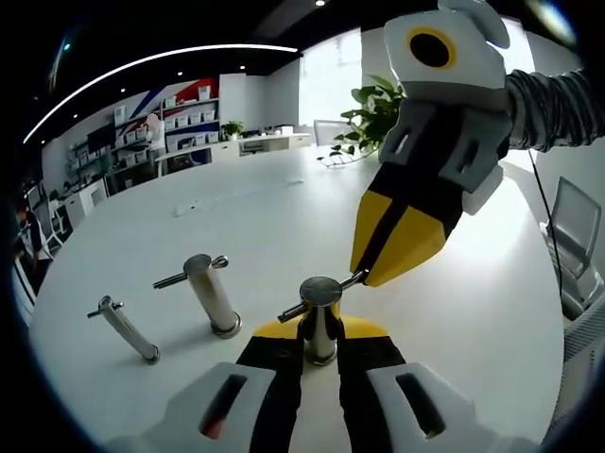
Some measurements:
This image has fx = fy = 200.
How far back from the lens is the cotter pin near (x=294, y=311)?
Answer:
Roughly 8.5 centimetres
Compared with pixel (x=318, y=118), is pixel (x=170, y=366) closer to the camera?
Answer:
Yes
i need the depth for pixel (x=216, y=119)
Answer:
Roughly 405.2 centimetres
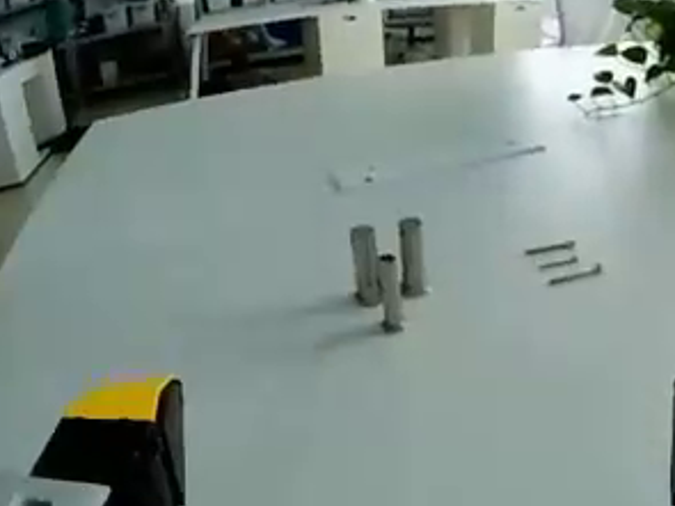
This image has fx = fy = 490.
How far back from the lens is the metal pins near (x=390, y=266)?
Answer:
Roughly 34.0 centimetres
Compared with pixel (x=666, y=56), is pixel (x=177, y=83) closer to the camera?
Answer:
No
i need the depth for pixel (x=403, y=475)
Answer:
Roughly 26.1 centimetres
